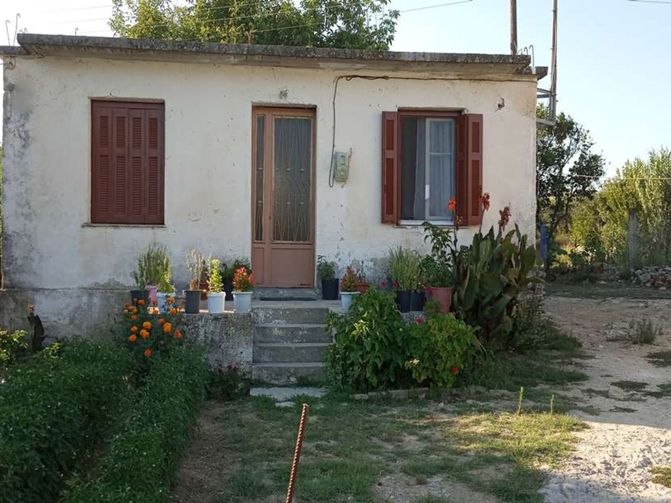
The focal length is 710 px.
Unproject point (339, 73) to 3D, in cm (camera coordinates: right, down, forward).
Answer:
(5, -221, 880)

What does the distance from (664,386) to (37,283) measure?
23.2 feet

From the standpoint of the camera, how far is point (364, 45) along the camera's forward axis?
18756 mm

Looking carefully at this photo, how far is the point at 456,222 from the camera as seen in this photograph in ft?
27.6

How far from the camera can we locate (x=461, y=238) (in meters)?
9.10

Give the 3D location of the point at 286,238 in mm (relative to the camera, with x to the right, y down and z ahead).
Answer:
(-629, -170, 9129)

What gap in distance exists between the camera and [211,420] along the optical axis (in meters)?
6.08

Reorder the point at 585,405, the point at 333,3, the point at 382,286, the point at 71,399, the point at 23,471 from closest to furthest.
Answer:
the point at 23,471 < the point at 71,399 < the point at 585,405 < the point at 382,286 < the point at 333,3

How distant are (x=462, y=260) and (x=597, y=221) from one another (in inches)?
742

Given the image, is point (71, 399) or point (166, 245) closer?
point (71, 399)

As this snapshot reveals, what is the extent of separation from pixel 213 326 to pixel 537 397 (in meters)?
3.28

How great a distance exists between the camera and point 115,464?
3341 millimetres

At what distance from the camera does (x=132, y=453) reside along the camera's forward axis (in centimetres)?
338

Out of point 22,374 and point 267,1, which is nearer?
point 22,374

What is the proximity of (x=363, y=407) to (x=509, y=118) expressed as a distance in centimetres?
456

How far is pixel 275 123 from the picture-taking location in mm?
9032

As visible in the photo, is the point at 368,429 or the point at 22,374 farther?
the point at 368,429

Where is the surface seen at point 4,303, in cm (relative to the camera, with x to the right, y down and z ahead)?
(-386, 60, 820)

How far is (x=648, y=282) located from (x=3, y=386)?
53.6ft

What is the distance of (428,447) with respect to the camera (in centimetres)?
530

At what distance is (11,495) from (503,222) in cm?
594

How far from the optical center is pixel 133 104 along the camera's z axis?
8.67 meters

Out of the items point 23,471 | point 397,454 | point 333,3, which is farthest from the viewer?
point 333,3
